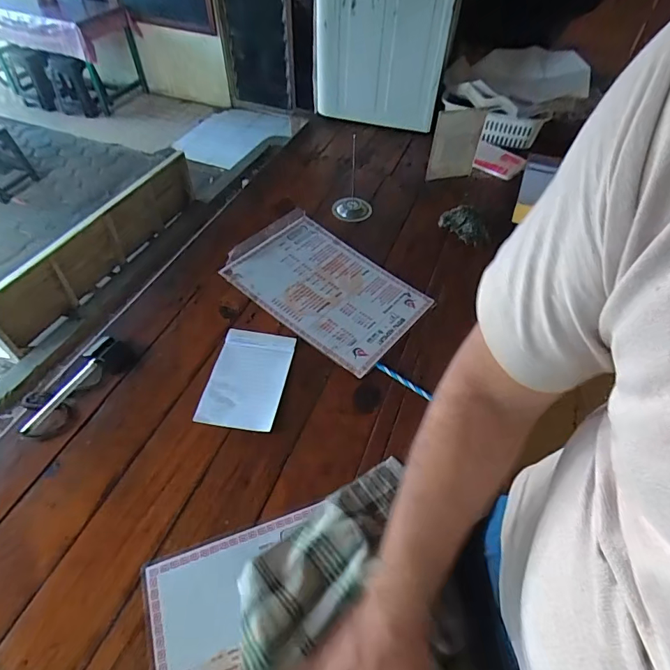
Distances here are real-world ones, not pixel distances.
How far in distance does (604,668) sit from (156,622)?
397 mm

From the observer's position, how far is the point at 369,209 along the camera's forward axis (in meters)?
0.89

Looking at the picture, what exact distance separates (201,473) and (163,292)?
33.2 centimetres

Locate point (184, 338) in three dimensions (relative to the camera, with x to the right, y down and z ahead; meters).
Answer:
(-0.229, 0.005, 0.659)

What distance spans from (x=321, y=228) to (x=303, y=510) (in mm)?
512

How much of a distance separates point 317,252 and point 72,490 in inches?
20.09

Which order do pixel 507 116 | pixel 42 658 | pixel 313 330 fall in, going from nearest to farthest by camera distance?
1. pixel 42 658
2. pixel 313 330
3. pixel 507 116

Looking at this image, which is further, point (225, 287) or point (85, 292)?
point (85, 292)

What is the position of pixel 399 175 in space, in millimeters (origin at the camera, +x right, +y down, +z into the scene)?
(151, -374, 1014)

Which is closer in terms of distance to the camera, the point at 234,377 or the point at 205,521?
the point at 205,521

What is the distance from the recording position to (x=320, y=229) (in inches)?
32.07

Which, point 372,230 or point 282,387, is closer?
point 282,387

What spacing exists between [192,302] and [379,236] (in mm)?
377

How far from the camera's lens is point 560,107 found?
995mm

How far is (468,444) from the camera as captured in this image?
35.7 centimetres

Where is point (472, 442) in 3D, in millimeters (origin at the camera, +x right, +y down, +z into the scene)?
(114, 89, 357)

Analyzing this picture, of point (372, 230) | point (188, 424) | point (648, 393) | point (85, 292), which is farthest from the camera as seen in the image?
point (85, 292)

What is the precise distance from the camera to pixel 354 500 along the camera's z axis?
0.52m

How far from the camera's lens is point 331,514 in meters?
0.49

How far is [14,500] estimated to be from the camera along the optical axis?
51.0 centimetres

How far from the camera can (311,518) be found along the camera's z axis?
501mm

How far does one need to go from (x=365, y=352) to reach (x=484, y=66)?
97.1 centimetres

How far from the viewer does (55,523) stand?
0.49 m
